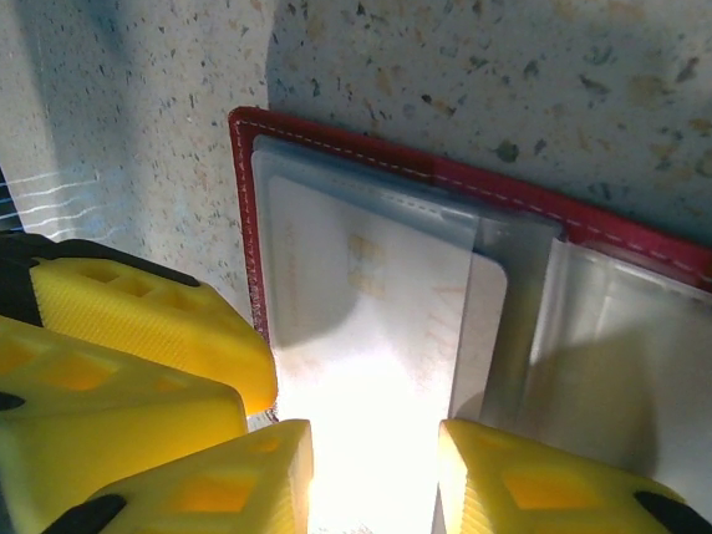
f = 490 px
How far from the spot at pixel (346, 5) is the pale credit card at (392, 308)?
A: 7.8 cm
B: 11.0 cm
C: 5.5 cm
Answer: C
How far away does the pale credit card at (392, 308) sit from the point where this was shot?
A: 8.9 cm
B: 4.4 cm
Answer: A
Estimate the distance between the camera and the spot at pixel (244, 128).
A: 21.1 cm
B: 12.1 cm
Answer: B
distance camera the spot at pixel (52, 181)
A: 33.0 cm
B: 22.2 cm
Answer: A
closer to camera: the spot at pixel (677, 344) or the spot at pixel (346, 5)?
A: the spot at pixel (677, 344)
B: the spot at pixel (346, 5)
Answer: A
